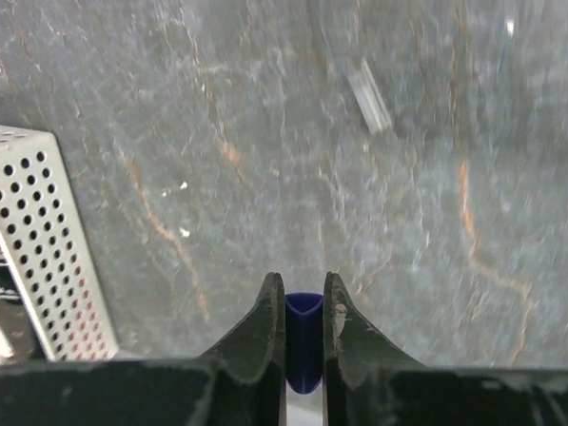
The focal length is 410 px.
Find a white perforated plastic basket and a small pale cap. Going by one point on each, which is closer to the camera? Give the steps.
White perforated plastic basket: pixel (36, 238), depth: about 35.1 cm
Small pale cap: pixel (371, 95), depth: about 25.9 cm
Comparison: 25.9 < 35.1
Closer: small pale cap
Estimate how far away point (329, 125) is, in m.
0.280
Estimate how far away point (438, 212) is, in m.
0.286
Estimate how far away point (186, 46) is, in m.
0.283
